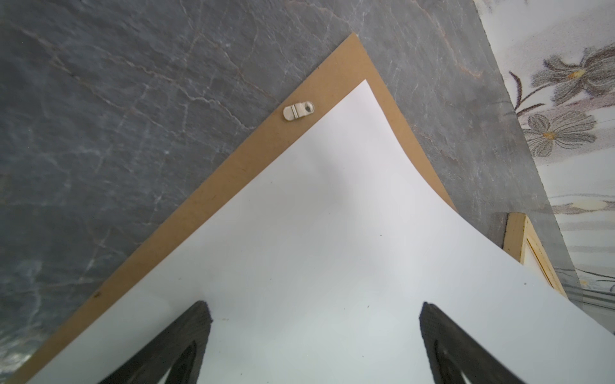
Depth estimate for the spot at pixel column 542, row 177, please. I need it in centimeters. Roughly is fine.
about 46 cm
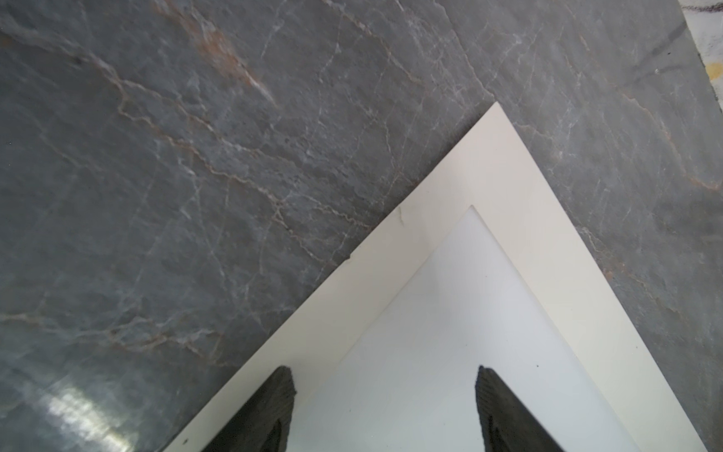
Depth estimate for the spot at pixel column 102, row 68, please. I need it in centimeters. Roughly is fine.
about 9 cm
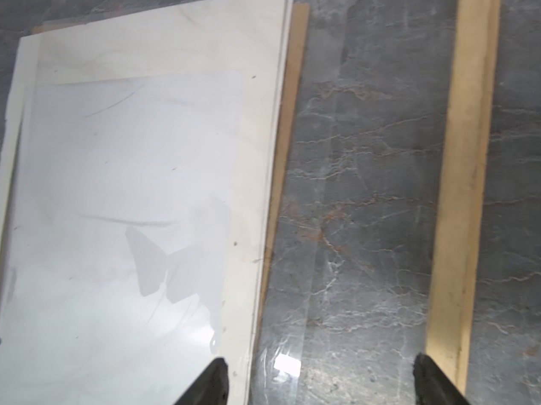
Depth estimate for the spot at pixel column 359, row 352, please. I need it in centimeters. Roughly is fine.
about 16 cm
